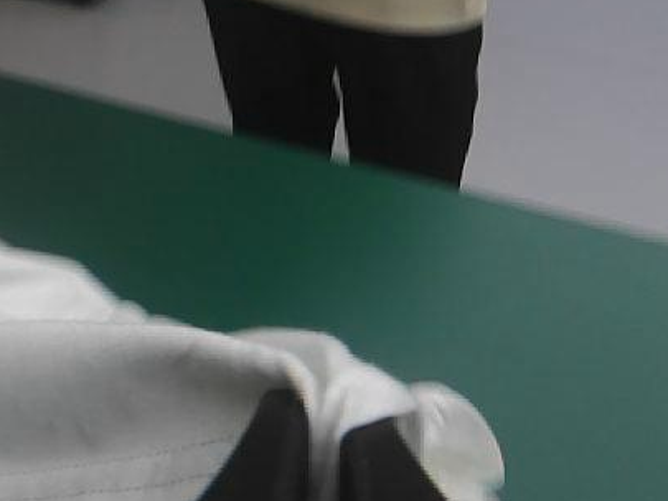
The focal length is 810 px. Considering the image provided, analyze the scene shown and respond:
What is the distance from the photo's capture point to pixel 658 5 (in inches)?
83.08

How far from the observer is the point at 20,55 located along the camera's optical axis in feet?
6.377

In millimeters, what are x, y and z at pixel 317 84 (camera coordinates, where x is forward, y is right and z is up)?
(1049, -21, 215)

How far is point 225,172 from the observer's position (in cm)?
67.9

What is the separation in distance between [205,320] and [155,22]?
1.667 metres

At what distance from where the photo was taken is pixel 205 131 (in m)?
0.711

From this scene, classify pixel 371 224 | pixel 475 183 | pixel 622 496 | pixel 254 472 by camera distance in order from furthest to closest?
pixel 475 183, pixel 371 224, pixel 622 496, pixel 254 472

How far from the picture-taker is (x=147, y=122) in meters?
0.711

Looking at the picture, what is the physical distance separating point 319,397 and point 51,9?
2.180m

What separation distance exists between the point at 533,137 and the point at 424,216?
1165 millimetres

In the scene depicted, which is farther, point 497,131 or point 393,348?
point 497,131

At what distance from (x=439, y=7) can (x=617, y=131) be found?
3.507 ft

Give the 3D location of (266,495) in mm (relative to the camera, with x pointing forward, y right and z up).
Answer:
(88, -7, -26)

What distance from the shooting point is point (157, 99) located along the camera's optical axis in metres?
1.876

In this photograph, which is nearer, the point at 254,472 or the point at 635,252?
the point at 254,472

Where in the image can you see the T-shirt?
[18,439]

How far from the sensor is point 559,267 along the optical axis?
0.639 m

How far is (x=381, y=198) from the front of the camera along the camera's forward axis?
67.3cm
